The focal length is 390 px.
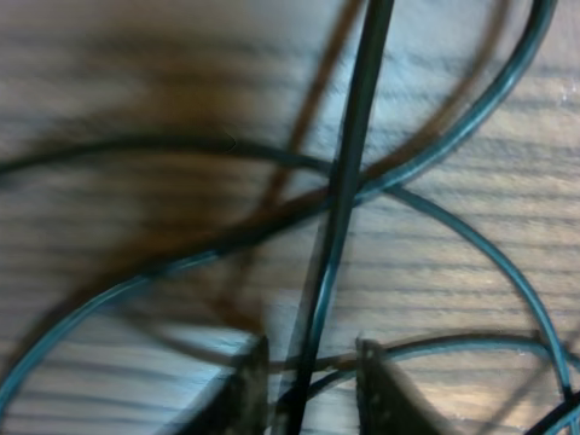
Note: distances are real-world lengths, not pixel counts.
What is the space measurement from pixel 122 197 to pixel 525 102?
0.10 meters

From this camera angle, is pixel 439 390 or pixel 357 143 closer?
pixel 357 143

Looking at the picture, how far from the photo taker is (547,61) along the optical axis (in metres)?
0.10

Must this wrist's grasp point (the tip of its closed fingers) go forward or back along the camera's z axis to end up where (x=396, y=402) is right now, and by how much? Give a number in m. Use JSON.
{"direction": "back", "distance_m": 0.034}

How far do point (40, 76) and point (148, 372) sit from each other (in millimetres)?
76

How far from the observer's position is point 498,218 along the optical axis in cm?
10.7

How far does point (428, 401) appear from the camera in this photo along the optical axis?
119 mm

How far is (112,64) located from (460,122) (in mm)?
84

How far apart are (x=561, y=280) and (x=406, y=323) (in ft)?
0.17

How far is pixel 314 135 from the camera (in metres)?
0.10

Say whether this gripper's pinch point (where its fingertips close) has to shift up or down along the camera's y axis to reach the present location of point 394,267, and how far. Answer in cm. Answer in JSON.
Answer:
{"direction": "up", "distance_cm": 2.0}

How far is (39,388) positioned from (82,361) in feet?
0.04

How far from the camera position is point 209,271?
0.10 meters

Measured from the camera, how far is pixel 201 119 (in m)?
0.09

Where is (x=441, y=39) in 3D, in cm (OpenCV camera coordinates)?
(3.7, -4.4, 9.4)

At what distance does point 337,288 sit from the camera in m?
0.11

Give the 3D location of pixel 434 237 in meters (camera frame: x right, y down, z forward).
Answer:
(0.040, 0.006, 0.106)

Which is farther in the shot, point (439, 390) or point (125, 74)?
point (439, 390)

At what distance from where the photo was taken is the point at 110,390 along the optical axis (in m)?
0.11

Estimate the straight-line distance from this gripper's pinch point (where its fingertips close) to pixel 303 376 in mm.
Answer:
21

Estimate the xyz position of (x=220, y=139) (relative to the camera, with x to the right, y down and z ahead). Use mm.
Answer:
(-16, -18, 95)

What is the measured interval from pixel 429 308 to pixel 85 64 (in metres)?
0.11

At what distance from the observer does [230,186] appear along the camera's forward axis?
0.10 meters

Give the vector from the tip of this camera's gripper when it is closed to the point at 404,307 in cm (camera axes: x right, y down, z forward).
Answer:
(2.7, -0.8, 1.5)
